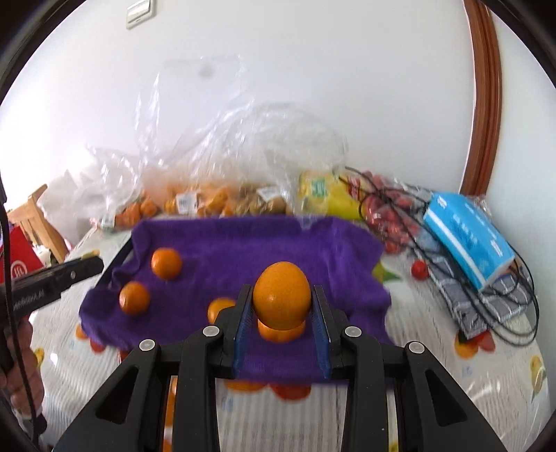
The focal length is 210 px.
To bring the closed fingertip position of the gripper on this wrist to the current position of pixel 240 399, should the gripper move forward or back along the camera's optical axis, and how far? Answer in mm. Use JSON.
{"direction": "forward", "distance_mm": 20}

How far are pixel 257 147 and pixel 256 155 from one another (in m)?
0.011

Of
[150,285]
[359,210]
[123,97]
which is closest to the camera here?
[150,285]

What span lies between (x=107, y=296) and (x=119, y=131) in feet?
1.462

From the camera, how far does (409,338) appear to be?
182mm

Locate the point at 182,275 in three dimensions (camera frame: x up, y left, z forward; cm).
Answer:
(-5.3, 13.4, 26.4)

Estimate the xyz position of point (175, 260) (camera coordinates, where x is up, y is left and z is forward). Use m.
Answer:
(-0.031, 0.138, 0.251)

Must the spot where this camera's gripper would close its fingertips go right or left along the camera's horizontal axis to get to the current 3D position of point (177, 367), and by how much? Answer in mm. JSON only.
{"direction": "left", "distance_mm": 41}

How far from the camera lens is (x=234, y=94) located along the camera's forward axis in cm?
28.0

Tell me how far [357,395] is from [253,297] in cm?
7.3

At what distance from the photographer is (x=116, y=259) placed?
25.2 centimetres

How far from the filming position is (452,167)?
393 millimetres

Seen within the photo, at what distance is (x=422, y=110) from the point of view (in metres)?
0.331

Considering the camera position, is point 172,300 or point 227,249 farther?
point 227,249

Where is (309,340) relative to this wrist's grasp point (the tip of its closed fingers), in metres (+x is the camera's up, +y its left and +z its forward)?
(-0.065, -0.025, 0.062)

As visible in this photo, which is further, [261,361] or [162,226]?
[162,226]

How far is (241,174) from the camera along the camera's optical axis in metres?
0.332

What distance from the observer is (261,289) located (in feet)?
0.345

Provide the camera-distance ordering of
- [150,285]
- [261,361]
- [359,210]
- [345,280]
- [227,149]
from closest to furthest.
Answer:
[261,361] → [345,280] → [150,285] → [227,149] → [359,210]

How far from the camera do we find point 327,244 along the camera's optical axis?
286 millimetres

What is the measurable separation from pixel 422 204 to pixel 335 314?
1.156ft

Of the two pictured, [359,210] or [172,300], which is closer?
[172,300]

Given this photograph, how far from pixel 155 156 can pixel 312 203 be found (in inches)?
9.11

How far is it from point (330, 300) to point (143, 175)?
0.307 m

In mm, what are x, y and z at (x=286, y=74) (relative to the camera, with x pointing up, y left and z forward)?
(313, -9, 328)

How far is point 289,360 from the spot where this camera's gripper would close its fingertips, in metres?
0.063

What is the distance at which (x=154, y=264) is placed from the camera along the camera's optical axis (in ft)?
0.787
